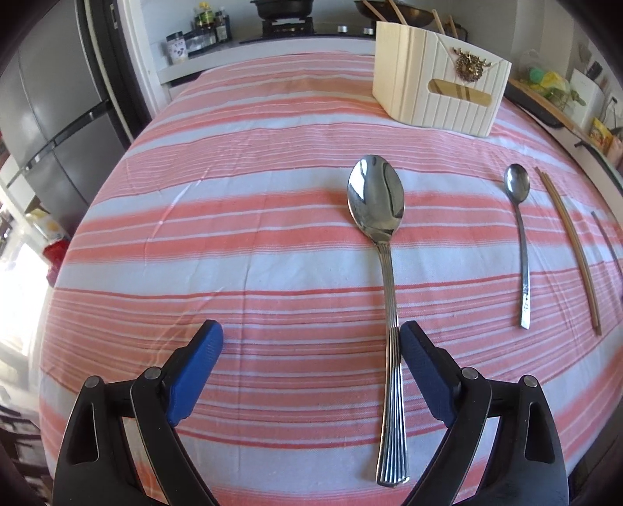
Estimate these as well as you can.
How much farther than pixel (451, 334) is pixel (181, 83) from the camera, in mm? -> about 403 mm
Give me the range from the camera to pixel (145, 114). (Unit: mm) -> about 505 mm
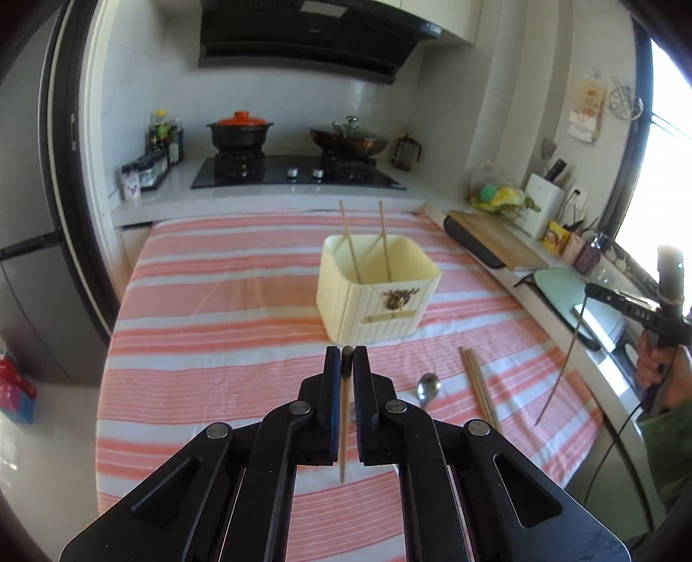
How much farther than pixel (283, 383) is pixel (534, 312) from the camera, in mm? -> about 191 mm
Give me the range from the camera to pixel (197, 226). (Unit: mm) -> about 607 mm
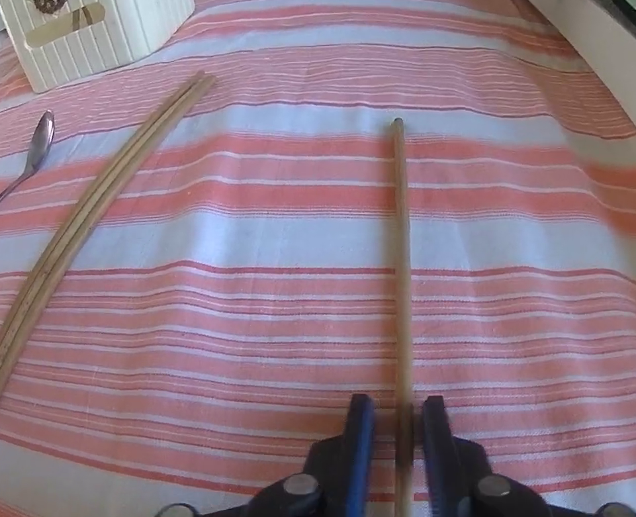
How much farther than pixel (478, 395) is pixel (479, 205) from the camera, in mm? -> about 46 mm
Give me the range from the camera to pixel (445, 345). (Unit: mm) -> about 131 mm
